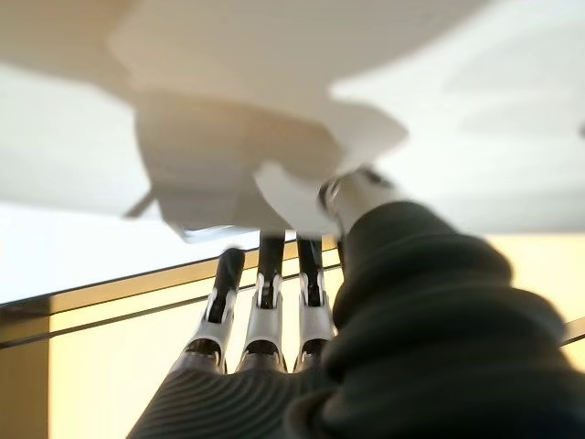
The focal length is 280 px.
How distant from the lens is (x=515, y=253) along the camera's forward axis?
55.4 centimetres

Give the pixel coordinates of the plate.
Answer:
(274, 91)
